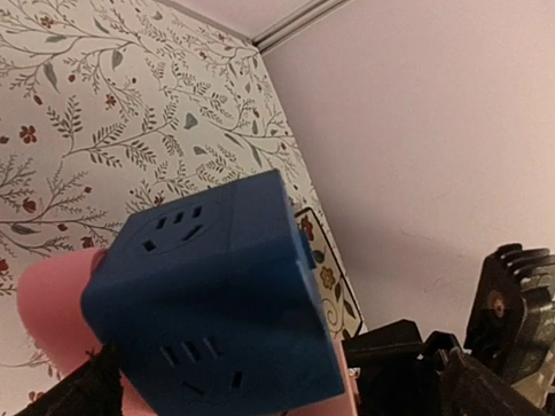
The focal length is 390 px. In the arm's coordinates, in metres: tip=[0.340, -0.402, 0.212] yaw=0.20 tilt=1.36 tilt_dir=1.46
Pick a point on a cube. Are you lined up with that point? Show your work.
Cube: at (215, 297)
Where the gripper would land if lowered straight down: (273, 381)
Gap right in the picture ≈ -0.027 m
Gap up in the picture ≈ 0.014 m
Picture right, in the arm's axes = (cos(yaw), sin(yaw)) = (cos(0.20), sin(0.20)) = (0.980, 0.199)
Picture up, in the arm's axes = (-sin(yaw), cos(yaw)) = (-0.199, 0.980)
Move = gap right · picture right + gap up · picture up = -0.027 · (0.980, 0.199) + 0.014 · (-0.199, 0.980) = (-0.029, 0.008) m
Goal = tip + move = (0.340, -0.402) + (-0.029, 0.008) = (0.311, -0.394) m
Distance to move = √((-0.029)² + 0.008²) = 0.030 m
Lined up (within 0.02 m)? 0.030 ≥ 0.02, so no
